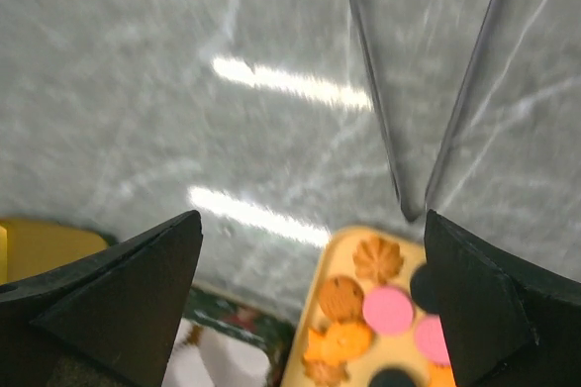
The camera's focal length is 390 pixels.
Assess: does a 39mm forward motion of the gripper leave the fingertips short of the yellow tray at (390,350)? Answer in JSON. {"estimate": false}
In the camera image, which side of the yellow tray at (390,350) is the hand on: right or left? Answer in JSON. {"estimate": "left"}
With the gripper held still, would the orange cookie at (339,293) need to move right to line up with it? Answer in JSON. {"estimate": false}
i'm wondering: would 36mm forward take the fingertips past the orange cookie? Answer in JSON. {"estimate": false}
